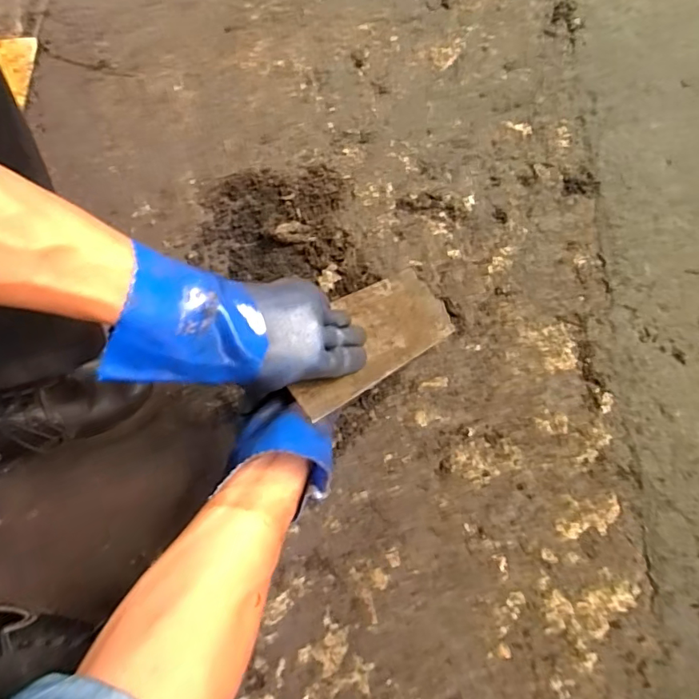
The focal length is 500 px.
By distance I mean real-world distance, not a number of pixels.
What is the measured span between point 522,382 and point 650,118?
43.3 cm

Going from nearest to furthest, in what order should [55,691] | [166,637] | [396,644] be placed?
[55,691], [166,637], [396,644]

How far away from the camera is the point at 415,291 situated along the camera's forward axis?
0.629 m

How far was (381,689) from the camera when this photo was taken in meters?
0.537

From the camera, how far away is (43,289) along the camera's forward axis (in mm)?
313

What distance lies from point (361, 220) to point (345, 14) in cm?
36.1

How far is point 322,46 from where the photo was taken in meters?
0.752

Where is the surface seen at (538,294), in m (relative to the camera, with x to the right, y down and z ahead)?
(0.243, -0.071, 0.644)

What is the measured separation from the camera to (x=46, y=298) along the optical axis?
32.0cm

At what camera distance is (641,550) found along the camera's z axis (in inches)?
22.22

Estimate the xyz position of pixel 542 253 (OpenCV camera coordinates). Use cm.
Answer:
(25.4, -12.6, 65.9)

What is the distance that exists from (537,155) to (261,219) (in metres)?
0.395

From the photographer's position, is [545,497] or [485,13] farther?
[485,13]

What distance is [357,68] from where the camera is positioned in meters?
0.740

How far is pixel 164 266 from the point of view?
1.194ft

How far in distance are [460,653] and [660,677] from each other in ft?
0.682

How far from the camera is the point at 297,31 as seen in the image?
75.8 centimetres

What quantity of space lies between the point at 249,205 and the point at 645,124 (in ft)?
1.858

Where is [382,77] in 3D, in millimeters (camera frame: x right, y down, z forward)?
(49, -405, 736)

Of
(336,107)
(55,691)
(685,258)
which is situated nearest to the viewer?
(55,691)

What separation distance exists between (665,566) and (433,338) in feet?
1.159

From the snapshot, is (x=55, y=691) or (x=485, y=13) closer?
(x=55, y=691)

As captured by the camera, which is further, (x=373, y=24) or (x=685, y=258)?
(x=373, y=24)
